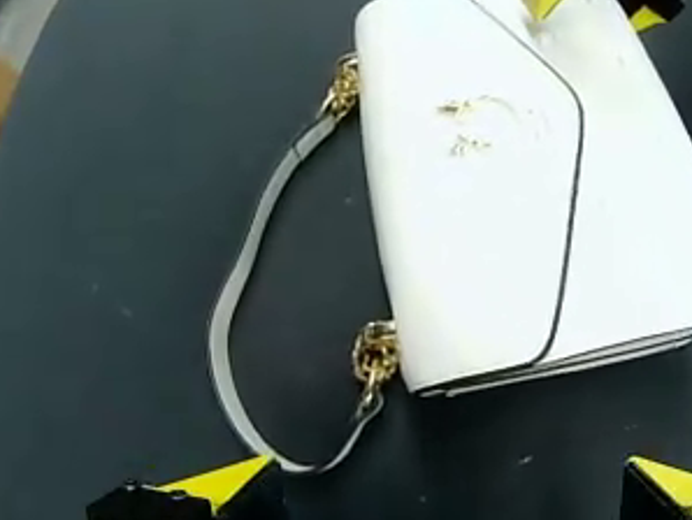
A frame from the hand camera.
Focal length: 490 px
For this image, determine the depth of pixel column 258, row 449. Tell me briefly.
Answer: About 22.0 cm from the camera.
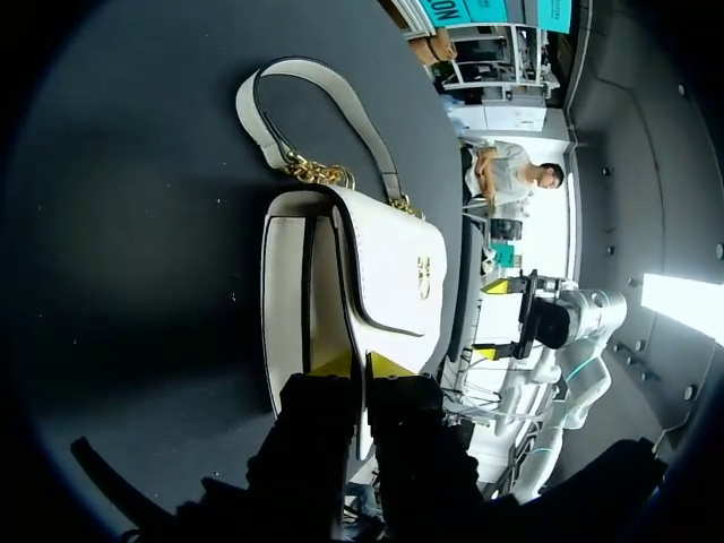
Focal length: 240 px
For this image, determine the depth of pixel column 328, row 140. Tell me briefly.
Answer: About 15.6 cm from the camera.
